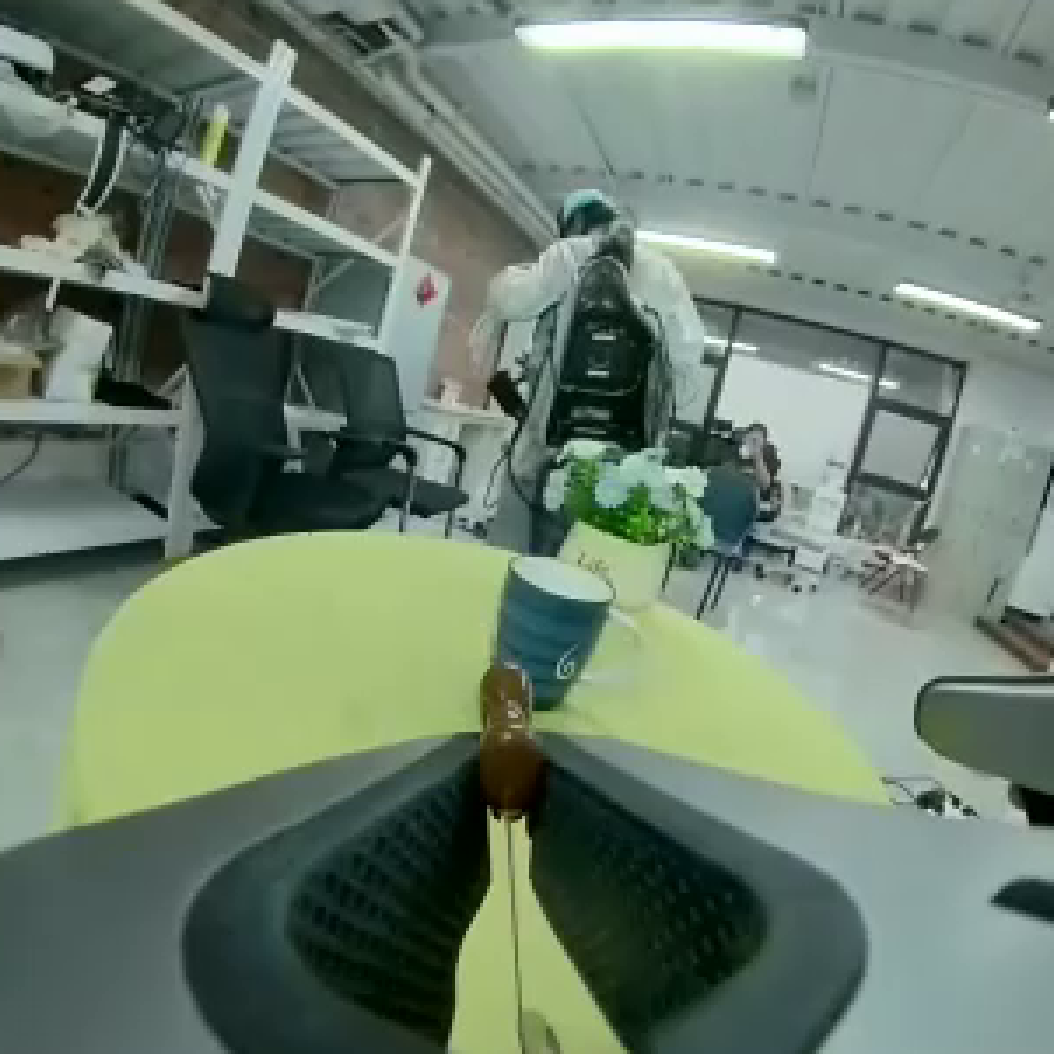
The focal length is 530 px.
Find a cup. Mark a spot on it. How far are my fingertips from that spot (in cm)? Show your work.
Where the fingertips would meet: pixel (538, 723), depth ≈ 11.0 cm
Cup: pixel (558, 625), depth ≈ 35.1 cm
Forward = object depth - fingertip depth = 35.1 - 11.0 = 24.1 cm
Right of the fingertips ≈ 3.0 cm
Down from the fingertips ≈ 4.5 cm
Total distance = √(forward² + right² + down²) = √(24.1² + 3.0² + 4.5²) = 24.7 cm
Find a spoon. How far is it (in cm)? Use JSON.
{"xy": [516, 936], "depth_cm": 19.9}
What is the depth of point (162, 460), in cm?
231.5
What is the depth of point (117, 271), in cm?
153.1
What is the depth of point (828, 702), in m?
2.382
